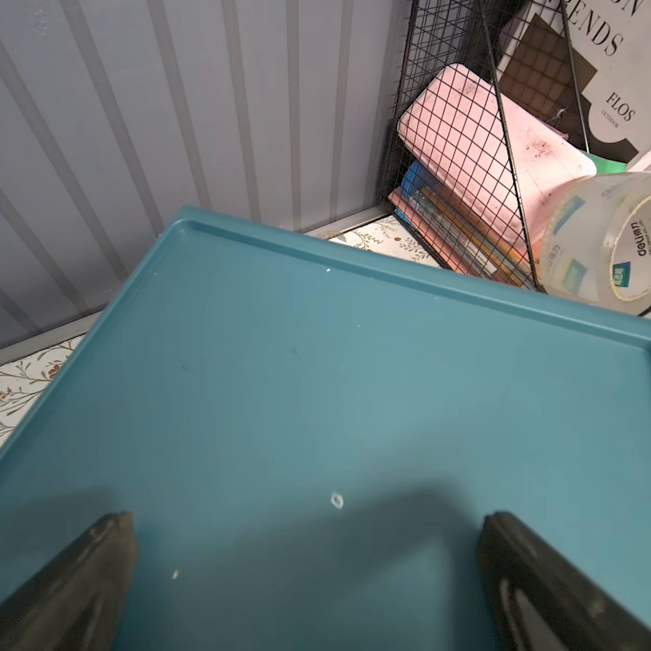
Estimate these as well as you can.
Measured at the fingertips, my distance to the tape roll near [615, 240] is 313 millimetres.
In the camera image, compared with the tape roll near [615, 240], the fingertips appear lower.
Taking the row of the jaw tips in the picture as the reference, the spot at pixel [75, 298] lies above it.
